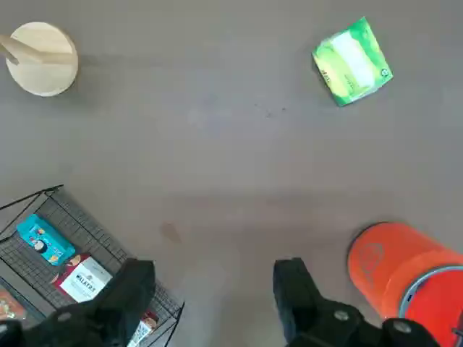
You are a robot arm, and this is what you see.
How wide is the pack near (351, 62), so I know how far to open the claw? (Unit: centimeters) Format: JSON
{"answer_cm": 11.8}
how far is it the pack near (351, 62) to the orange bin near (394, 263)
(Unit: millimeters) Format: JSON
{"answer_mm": 374}
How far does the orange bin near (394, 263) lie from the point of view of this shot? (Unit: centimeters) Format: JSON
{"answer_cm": 48.4}
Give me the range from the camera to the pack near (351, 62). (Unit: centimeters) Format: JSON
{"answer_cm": 52.4}
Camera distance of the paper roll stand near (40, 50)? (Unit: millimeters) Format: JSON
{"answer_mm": 589}
